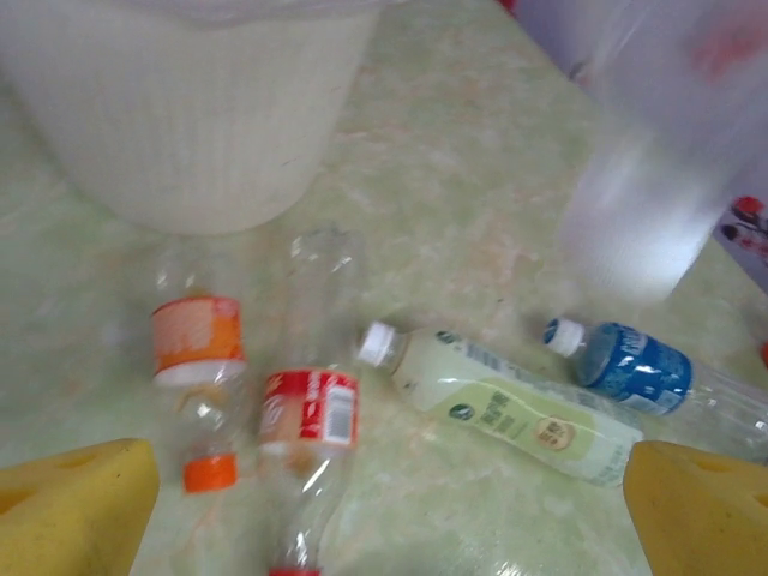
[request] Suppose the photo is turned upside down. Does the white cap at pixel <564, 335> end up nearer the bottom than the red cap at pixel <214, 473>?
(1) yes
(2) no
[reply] (1) yes
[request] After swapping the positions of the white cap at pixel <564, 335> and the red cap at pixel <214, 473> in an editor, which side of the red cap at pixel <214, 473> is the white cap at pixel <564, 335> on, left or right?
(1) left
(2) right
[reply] (1) left
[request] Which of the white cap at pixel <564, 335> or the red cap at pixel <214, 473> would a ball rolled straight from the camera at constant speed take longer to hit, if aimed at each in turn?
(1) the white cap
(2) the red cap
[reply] (1) the white cap
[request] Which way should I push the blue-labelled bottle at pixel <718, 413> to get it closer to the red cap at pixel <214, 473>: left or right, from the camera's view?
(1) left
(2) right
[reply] (1) left
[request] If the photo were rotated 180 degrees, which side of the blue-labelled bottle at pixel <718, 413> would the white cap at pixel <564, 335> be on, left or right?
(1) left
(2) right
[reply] (2) right
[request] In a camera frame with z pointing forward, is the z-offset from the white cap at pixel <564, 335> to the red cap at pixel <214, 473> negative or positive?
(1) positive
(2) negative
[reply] (2) negative
